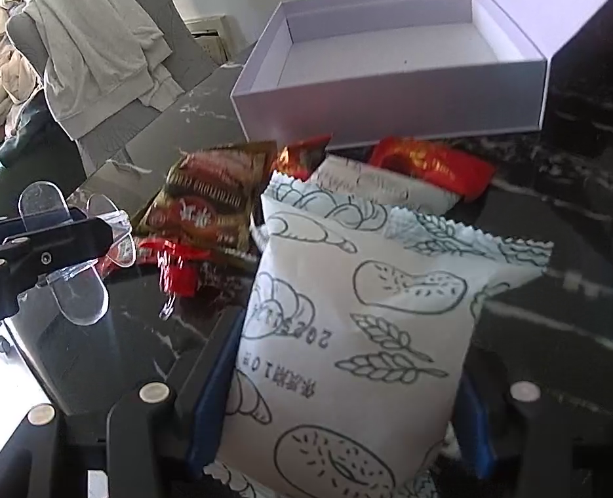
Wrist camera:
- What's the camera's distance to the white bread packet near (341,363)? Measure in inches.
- roughly 3.5 in
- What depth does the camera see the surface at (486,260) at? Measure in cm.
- roughly 9.8 cm
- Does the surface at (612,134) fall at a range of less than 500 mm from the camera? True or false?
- true
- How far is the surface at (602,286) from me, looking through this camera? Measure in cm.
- roughly 16.9 cm
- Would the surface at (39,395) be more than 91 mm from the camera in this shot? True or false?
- true
